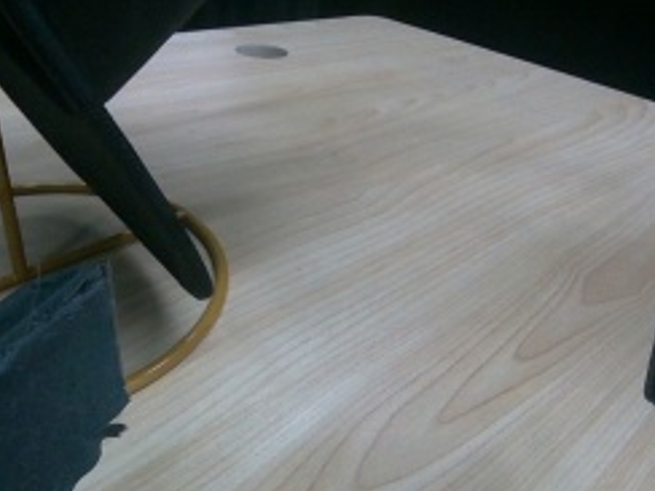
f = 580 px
Prompt: Along the viewing direction, how far away is the surface at x=336, y=84 (inches)?
Response: 19.6

Prompt: the surface at x=532, y=148 further than 10 inches from cam
(Y/N)
Response: Y

Prompt: Could you work out the distance between the surface at x=546, y=181 and the surface at x=355, y=481 (inches)?
Response: 10.4

Prompt: How much distance separates the camera from the surface at x=546, y=181 (inches)?
Response: 14.6

Prompt: Give me the range from the camera to the surface at x=63, y=234. Use inches.
Response: 10.5

Prompt: Depth check: which is nearer the camera, the surface at x=151, y=414 or the surface at x=543, y=229?
Response: surface at x=151, y=414

Prompt: How far is the surface at x=355, y=481 from where the picture was taken (inches)?
Response: 6.7

